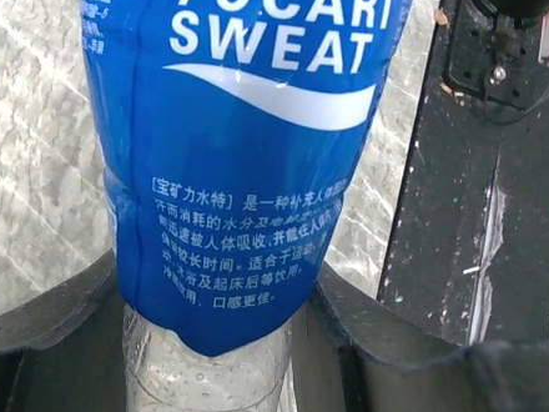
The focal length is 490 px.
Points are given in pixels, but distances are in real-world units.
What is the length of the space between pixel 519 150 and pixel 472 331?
140 millimetres

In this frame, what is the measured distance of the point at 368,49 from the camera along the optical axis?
7.4 cm

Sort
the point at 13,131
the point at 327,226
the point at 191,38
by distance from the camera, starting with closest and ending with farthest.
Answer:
the point at 191,38, the point at 327,226, the point at 13,131

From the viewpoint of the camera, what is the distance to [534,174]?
36.7 centimetres

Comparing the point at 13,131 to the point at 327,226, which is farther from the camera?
the point at 13,131

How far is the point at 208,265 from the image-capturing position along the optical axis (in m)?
0.08

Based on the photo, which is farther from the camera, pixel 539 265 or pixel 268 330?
pixel 539 265

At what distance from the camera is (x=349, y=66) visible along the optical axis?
7.3 centimetres

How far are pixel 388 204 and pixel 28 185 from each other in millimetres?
235

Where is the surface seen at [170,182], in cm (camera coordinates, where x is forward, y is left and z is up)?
(7.7, 1.7, 0.4)

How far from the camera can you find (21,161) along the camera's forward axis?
0.965 ft

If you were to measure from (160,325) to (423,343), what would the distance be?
42mm

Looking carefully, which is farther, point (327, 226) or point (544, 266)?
point (544, 266)

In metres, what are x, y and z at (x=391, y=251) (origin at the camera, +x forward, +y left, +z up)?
(0.330, -0.077, -0.030)

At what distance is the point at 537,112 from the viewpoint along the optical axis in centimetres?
38.3

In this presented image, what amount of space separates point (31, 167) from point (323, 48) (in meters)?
0.28

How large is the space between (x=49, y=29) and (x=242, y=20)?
31.1 centimetres

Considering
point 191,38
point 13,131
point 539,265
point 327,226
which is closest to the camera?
point 191,38

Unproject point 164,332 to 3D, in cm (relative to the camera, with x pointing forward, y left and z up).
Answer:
(7.8, 1.8, -2.0)

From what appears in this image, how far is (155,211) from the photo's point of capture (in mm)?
80

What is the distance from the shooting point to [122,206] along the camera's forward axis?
8.6 centimetres

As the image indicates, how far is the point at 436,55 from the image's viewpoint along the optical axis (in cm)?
38.2

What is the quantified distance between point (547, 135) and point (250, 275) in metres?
0.37
